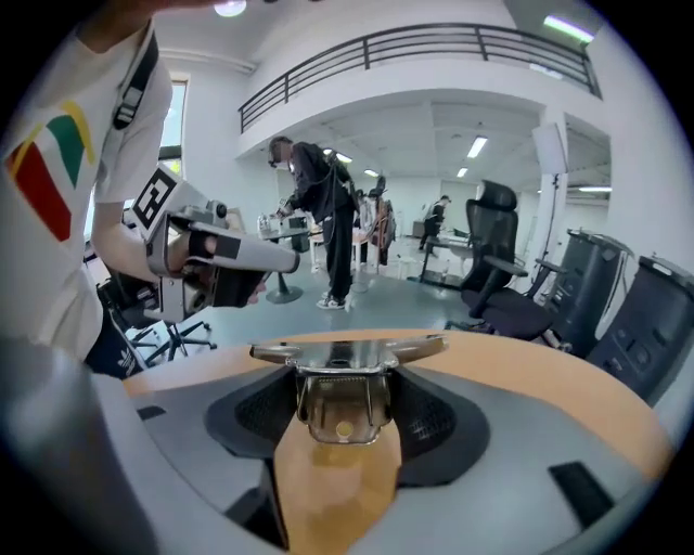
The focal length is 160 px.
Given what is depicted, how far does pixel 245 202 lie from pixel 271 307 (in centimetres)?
241.6

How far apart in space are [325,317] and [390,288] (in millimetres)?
979

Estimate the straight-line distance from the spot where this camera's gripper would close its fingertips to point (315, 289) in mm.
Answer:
2152

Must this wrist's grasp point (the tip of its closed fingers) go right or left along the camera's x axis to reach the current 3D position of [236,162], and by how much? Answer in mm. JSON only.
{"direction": "left", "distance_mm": 2106}

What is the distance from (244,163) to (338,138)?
198.6cm

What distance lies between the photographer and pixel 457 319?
58.66 inches

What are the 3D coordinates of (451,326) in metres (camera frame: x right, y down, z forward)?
(0.992, 0.444, 1.327)

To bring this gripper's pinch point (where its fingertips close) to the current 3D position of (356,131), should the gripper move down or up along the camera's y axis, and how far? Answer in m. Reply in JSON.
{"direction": "up", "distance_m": 2.905}

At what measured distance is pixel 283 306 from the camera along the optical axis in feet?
6.181

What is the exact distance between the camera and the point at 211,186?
2.223m

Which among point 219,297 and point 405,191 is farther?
point 405,191

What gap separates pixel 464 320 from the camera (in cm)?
145.7

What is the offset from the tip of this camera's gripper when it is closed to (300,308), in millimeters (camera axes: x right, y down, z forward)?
(-504, 286, 1728)

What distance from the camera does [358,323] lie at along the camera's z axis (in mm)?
1572

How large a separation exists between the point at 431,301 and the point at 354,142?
3.652m

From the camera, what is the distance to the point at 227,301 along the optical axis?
14.5 cm

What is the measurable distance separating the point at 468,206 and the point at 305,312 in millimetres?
1785

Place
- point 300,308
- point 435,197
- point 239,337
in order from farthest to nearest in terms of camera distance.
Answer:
1. point 435,197
2. point 300,308
3. point 239,337

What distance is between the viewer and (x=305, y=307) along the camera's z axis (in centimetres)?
185.5

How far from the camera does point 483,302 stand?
78.7cm

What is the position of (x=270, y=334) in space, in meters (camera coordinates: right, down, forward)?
(-0.723, 0.537, 1.458)

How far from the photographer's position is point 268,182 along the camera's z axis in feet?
10.148

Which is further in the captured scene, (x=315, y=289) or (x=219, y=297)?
(x=315, y=289)

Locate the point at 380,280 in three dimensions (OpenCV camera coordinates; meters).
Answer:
(0.523, 0.016, 2.395)

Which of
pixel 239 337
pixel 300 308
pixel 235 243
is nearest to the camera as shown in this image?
pixel 235 243

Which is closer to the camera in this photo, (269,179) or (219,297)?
(219,297)

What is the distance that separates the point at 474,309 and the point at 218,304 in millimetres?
1149
